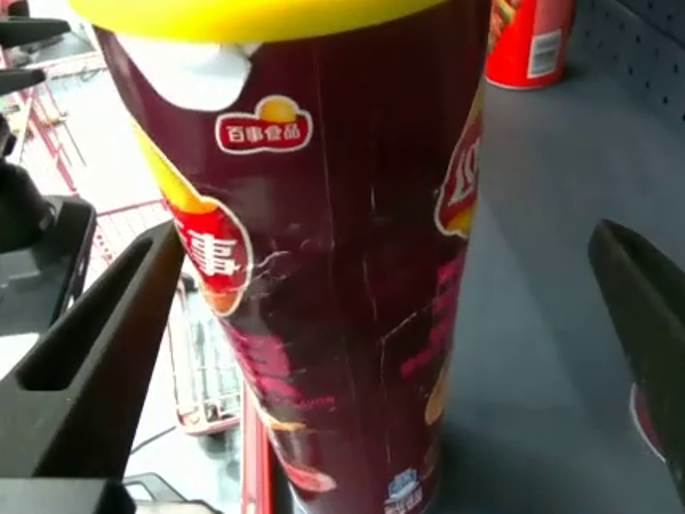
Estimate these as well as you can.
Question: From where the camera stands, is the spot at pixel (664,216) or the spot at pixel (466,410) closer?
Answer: the spot at pixel (466,410)

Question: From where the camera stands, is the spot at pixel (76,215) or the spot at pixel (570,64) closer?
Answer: the spot at pixel (570,64)

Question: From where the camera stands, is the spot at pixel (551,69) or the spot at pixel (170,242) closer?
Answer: the spot at pixel (170,242)

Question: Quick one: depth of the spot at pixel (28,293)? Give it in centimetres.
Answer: 54.7 cm

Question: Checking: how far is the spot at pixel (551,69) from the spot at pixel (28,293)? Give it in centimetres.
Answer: 54.3 cm

